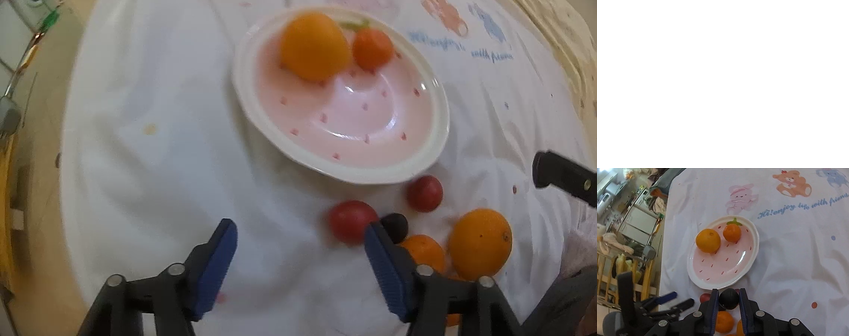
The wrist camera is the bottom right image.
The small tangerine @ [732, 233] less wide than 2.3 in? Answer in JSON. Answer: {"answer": true}
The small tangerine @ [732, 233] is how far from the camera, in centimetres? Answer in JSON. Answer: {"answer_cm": 25.7}
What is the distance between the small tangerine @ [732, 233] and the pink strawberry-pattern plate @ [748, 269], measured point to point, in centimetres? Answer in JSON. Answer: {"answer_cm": 9.6}
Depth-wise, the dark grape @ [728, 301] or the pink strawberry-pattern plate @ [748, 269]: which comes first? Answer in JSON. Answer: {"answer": "dark grape"}
